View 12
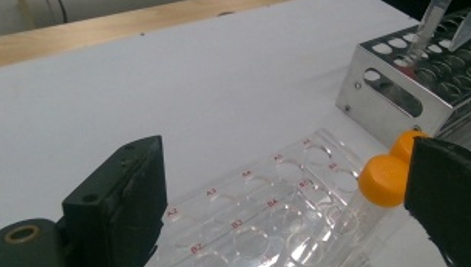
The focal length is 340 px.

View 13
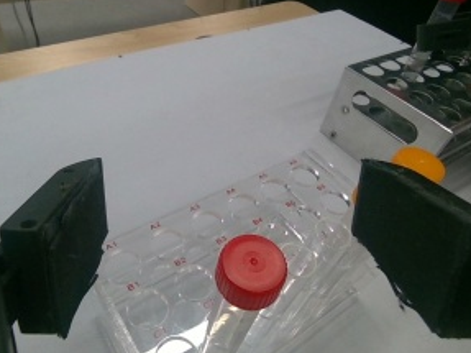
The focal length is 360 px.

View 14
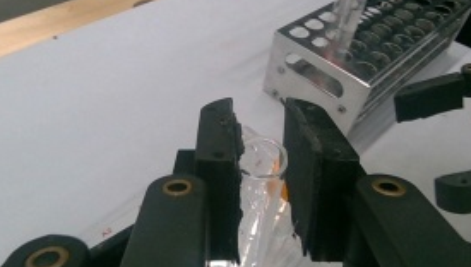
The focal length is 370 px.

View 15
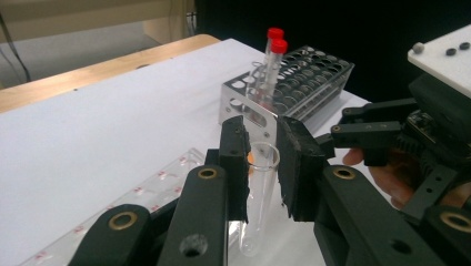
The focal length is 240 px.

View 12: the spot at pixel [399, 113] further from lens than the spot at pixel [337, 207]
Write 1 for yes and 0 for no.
1
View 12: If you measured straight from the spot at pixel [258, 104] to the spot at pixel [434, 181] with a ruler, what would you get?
Roughly 27.3 cm in a straight line.
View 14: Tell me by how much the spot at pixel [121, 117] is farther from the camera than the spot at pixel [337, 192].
The spot at pixel [121, 117] is 26.9 cm farther back.
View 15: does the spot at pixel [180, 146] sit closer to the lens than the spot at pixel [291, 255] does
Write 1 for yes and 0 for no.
0
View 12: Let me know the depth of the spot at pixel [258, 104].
The depth is 35.2 cm.
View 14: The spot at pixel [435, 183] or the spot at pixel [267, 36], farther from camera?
The spot at pixel [267, 36], it's more distant.
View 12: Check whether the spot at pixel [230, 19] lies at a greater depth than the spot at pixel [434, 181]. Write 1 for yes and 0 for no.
1
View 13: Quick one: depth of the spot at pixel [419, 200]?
Roughly 8.3 cm from the viewpoint.
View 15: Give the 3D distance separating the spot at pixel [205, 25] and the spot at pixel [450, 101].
The distance is about 152.3 cm.
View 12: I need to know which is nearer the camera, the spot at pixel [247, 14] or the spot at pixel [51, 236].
Pretty sure it's the spot at pixel [51, 236].
